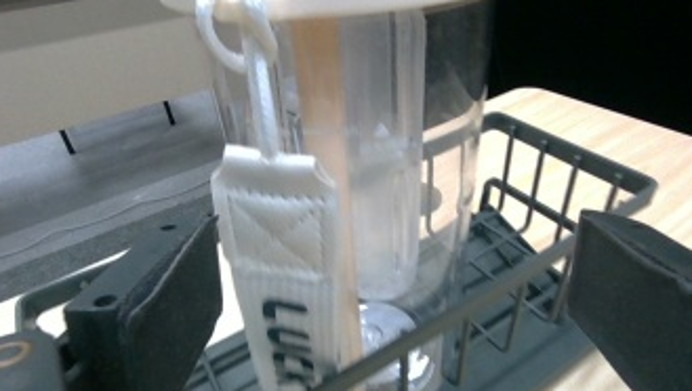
Find the depth of point x=299, y=385. Answer in centimetres. Leave out the unit. Answer: 13.3
Find the depth of point x=9, y=139. Answer in centimetres. Leave out the unit. Answer: 129.9
Find the depth of point x=667, y=230. Answer in centimetres. Leave out the unit. Answer: 31.4
Find the depth of point x=663, y=150. Answer in centimetres. Leave out the unit. Answer: 38.9
Find the depth of point x=266, y=127. Answer in centimetres. Leave out the unit. Answer: 8.8
